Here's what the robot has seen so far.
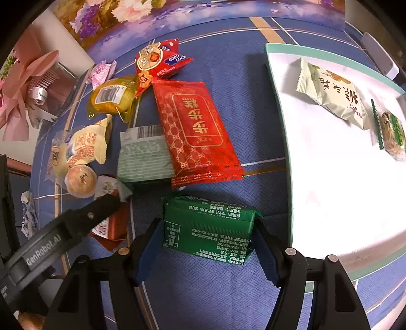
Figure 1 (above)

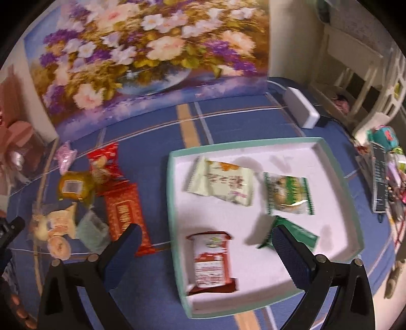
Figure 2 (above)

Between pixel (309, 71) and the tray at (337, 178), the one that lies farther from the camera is pixel (309, 71).
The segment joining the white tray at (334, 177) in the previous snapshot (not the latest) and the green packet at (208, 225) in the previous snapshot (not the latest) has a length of 12cm.
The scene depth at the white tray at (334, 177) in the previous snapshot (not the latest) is 10cm.
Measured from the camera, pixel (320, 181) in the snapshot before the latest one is 11cm away.
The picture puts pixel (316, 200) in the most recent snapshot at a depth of 21cm.
